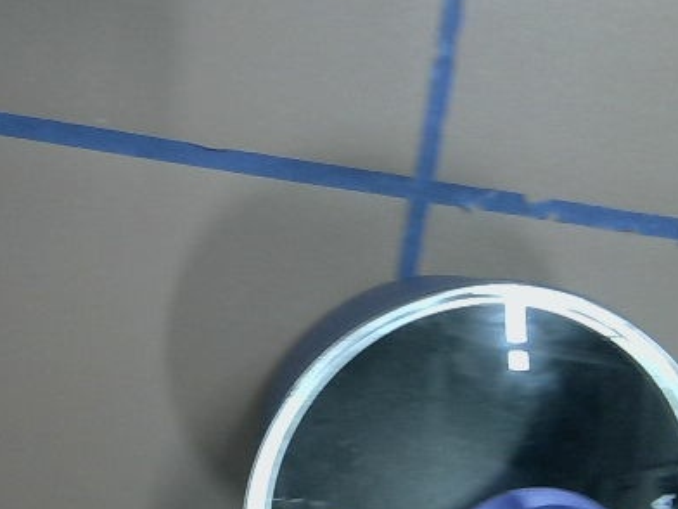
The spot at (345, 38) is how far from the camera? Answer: The spot at (345, 38) sits 36.4 cm from the camera.
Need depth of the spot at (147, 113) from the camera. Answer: The distance between the lens and the spot at (147, 113) is 35.4 cm.
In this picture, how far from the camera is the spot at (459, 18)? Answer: Seen from the camera, the spot at (459, 18) lies at a depth of 37.0 cm.
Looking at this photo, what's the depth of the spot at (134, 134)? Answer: The spot at (134, 134) lies at roughly 35.3 cm from the camera.
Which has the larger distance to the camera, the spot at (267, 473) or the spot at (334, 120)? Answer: Between the spot at (267, 473) and the spot at (334, 120), the object deeper in the scene is the spot at (334, 120).
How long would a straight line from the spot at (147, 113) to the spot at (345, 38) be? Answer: The segment joining the spot at (147, 113) and the spot at (345, 38) has a length of 9.3 cm.
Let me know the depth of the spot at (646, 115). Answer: Looking through the camera, the spot at (646, 115) is about 38.5 cm away.
